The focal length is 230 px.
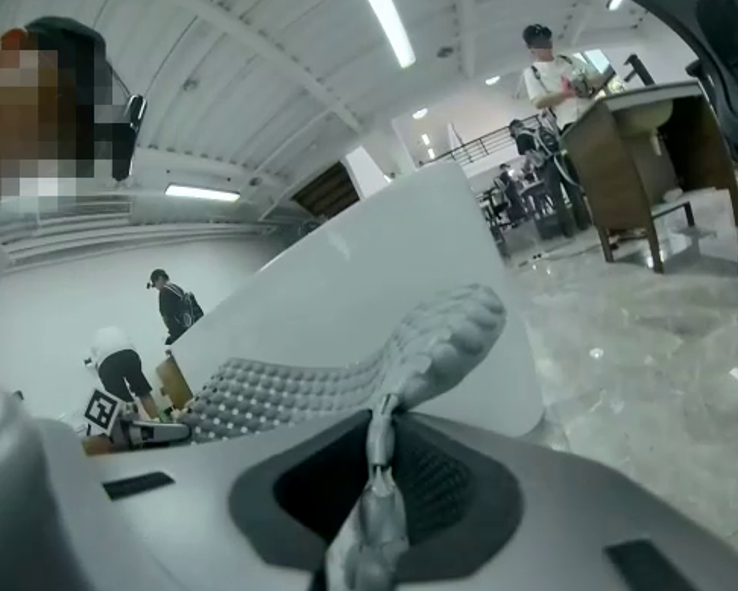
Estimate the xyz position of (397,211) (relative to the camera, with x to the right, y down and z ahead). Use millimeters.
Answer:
(48, -148, 389)

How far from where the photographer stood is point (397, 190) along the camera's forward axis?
0.381 meters

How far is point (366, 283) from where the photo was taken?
0.440 metres

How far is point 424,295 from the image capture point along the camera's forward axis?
0.401 meters

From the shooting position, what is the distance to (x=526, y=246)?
3.027 m

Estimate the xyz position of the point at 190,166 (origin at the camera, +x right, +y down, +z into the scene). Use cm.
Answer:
(-236.3, -168.6, 238.5)

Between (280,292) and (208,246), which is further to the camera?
(208,246)

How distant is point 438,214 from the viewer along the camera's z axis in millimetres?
363

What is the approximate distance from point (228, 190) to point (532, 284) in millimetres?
4028

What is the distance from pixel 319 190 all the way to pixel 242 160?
1.902m

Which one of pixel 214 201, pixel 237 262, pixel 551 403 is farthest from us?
pixel 237 262

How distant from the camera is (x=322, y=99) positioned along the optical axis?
7.715ft

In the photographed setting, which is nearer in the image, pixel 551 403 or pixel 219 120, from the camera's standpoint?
pixel 551 403

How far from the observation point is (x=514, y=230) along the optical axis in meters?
3.091

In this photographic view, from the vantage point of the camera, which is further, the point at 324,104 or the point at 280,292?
the point at 324,104

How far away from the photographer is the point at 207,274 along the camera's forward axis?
3.792m

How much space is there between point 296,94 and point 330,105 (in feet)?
1.477

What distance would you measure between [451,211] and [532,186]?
10.901 ft

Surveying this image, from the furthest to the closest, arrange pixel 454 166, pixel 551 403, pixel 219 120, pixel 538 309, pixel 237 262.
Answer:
1. pixel 237 262
2. pixel 219 120
3. pixel 538 309
4. pixel 551 403
5. pixel 454 166

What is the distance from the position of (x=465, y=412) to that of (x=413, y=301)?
0.274 metres

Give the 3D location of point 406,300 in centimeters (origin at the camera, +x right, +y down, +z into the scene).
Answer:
(6.8, 0.8, 41.7)

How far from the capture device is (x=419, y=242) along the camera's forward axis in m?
0.385

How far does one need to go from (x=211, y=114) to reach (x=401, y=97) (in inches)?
106.80
